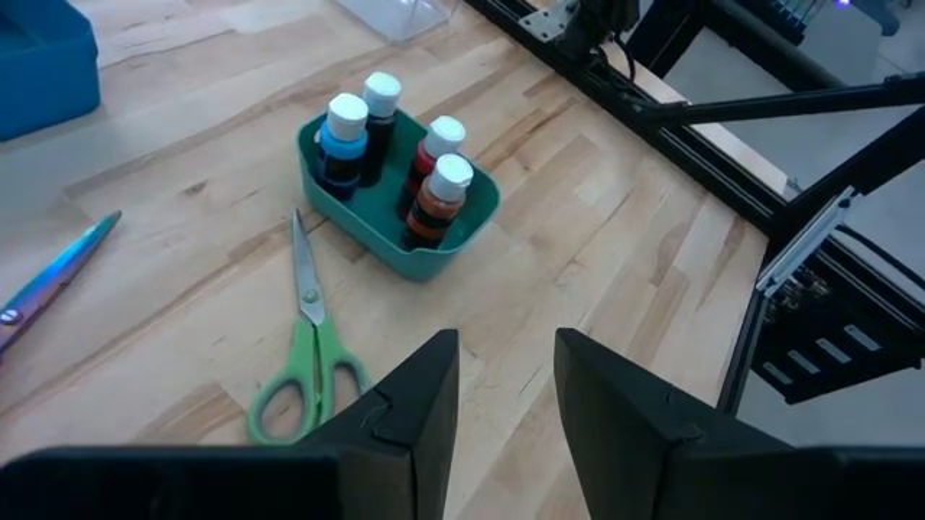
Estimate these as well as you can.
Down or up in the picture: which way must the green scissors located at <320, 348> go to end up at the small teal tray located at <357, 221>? up
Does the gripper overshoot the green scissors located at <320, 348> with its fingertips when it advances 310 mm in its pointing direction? yes
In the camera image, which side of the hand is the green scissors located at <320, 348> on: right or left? left
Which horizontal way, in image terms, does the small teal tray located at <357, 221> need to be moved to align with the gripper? right
